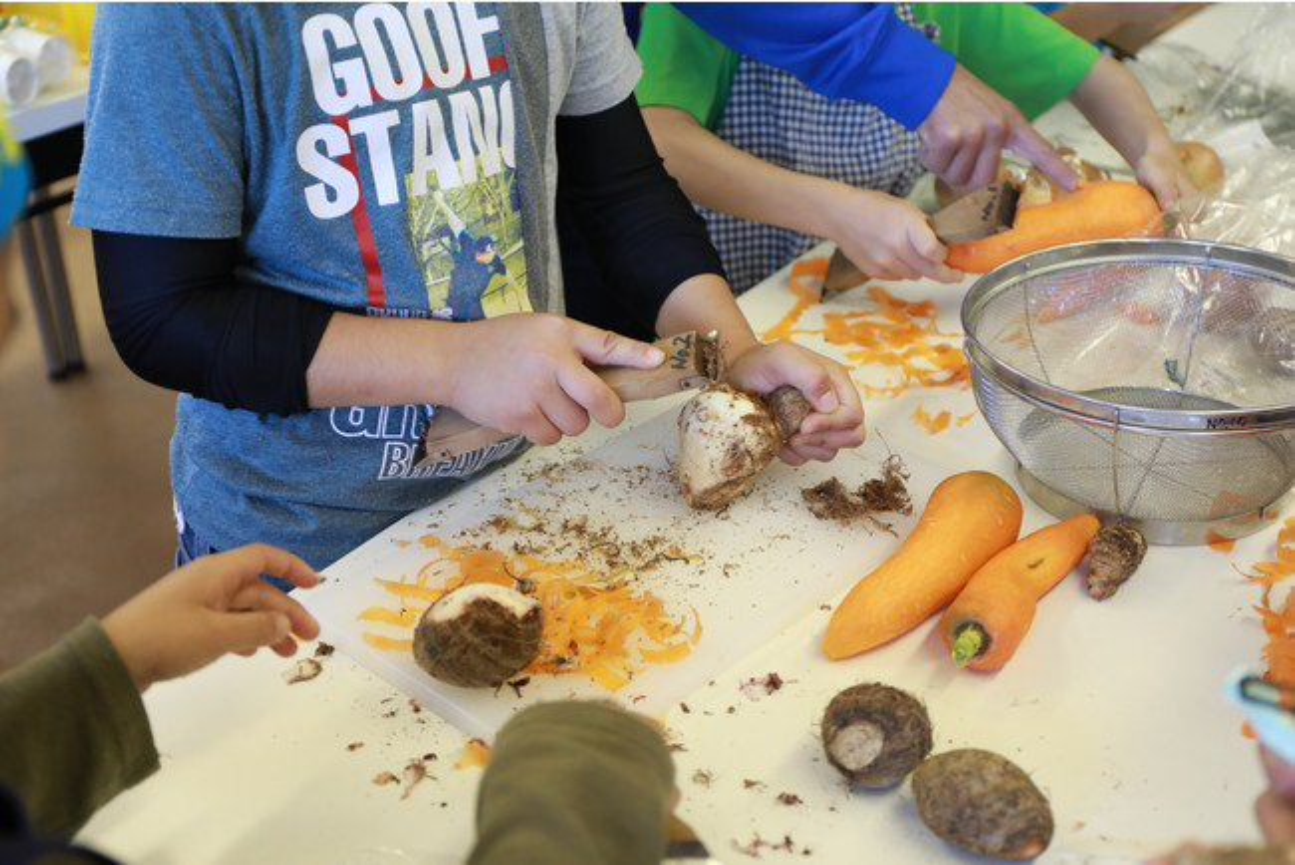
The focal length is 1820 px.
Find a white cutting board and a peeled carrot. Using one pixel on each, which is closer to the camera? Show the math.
White cutting board: at (632, 503), depth: about 121.9 cm
Peeled carrot: at (1062, 224), depth: about 148.3 cm
Comparison: 121.9 < 148.3
Answer: white cutting board
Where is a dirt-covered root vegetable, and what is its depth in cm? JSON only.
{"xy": [479, 634], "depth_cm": 102.6}
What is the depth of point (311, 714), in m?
1.04
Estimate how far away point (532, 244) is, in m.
1.29
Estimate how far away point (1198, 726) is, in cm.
103.1
